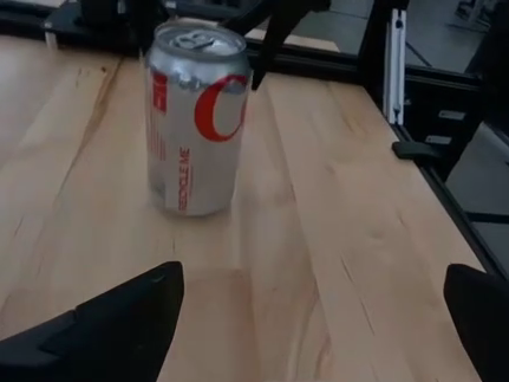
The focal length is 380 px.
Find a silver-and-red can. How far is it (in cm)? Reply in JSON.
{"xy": [198, 64], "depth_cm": 22.0}
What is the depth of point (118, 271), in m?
0.243
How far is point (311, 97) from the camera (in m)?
0.501
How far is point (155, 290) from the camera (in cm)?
8.7
